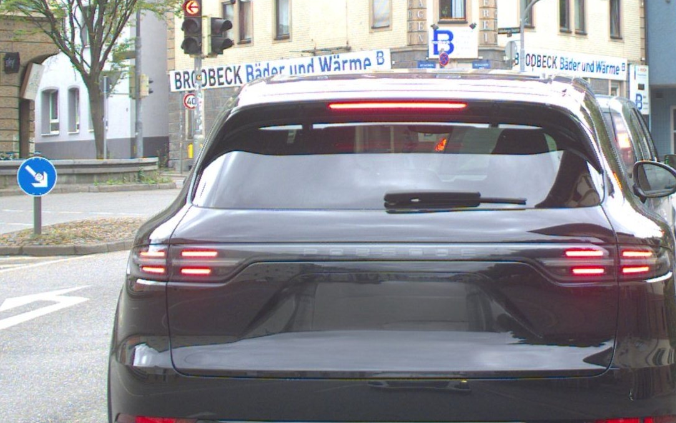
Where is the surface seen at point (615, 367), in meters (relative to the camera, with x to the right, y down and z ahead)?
(0.85, 0.47, 6.52)

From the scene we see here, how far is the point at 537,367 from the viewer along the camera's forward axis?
660 centimetres

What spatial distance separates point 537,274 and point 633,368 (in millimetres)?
417

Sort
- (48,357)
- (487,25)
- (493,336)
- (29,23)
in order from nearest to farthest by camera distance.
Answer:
(493,336) → (48,357) → (29,23) → (487,25)

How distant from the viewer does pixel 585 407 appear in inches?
256

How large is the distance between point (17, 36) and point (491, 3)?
17824 millimetres

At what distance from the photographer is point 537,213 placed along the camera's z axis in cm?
660

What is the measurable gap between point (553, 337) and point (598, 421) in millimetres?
295

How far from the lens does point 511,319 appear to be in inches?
258

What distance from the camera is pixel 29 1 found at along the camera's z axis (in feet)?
167

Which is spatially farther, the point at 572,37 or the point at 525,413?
the point at 572,37

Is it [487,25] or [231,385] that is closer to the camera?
[231,385]

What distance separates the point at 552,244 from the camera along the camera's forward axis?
6.58 m

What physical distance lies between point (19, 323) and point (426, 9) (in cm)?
5592

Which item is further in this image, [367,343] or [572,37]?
[572,37]

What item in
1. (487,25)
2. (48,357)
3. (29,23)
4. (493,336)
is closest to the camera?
(493,336)

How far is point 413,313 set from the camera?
6.55 metres

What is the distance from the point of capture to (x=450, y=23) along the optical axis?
69774 millimetres

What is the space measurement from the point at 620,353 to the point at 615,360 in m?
0.06

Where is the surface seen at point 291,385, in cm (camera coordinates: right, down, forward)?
(-14, 53, 660)

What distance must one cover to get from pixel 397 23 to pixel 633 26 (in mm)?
10892

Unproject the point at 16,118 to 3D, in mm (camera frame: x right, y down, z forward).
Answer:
(-8748, -2527, 58675)

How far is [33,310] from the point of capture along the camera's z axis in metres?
16.1
